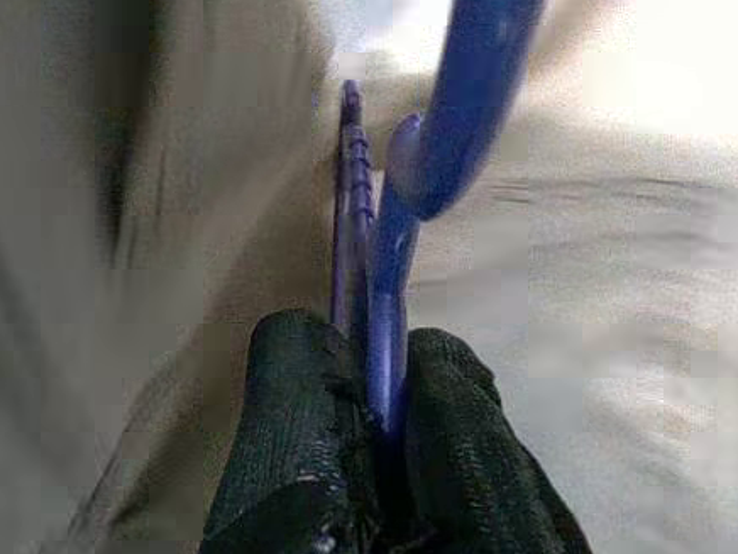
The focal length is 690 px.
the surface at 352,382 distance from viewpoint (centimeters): 7.1
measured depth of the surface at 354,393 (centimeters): 7.0
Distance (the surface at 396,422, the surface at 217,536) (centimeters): 2.4
